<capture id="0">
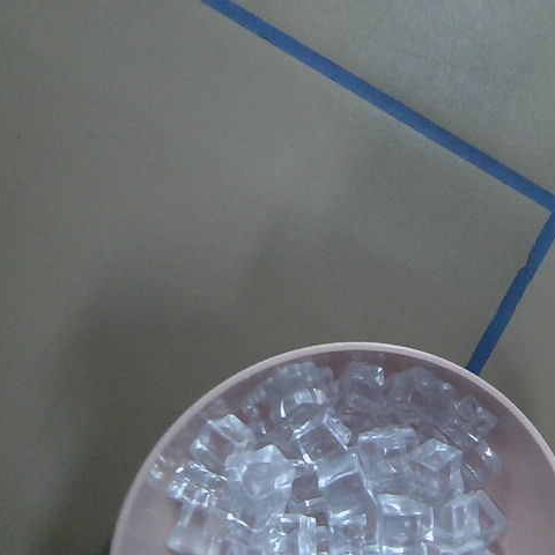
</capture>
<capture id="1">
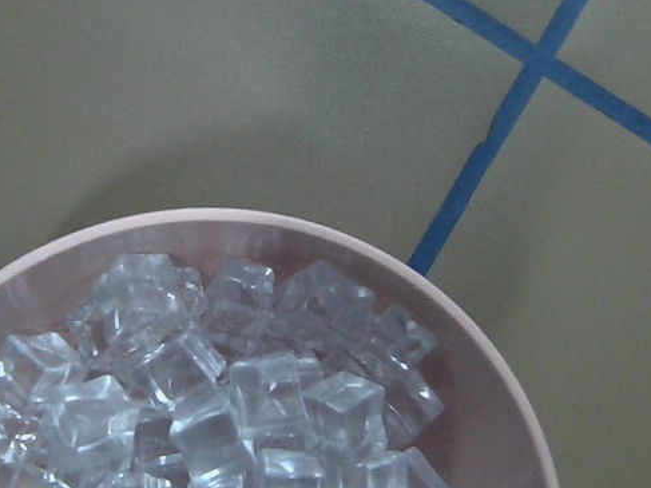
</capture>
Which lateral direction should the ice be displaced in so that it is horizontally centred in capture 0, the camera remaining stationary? left
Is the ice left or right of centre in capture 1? left
